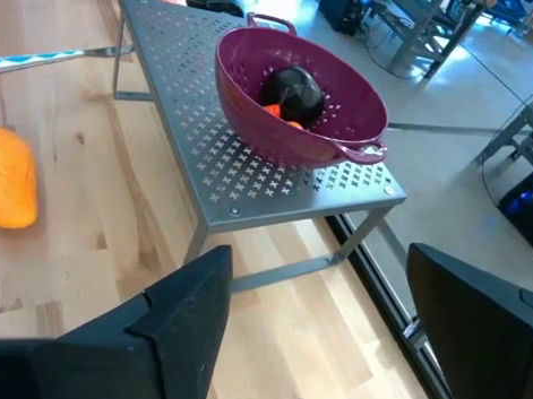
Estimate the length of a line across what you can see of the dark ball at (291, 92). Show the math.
Actual span ≈ 5.6 cm
Endpoints: (268, 76), (321, 113)
Span in pixels = √((321 - 268)² + (113 - 76)²) = 65 px
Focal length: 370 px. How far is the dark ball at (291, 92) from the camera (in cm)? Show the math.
Distance from the camera = focal length × actual span / span in pixels = 370 × 5.6 / 65 = 31.9 cm
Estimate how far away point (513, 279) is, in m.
2.064
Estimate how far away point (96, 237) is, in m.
0.359
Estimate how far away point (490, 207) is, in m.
2.490
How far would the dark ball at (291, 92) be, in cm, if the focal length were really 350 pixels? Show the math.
Distance from the camera = focal length × actual span / span in pixels = 350 × 5.6 / 65 = 30.2 cm
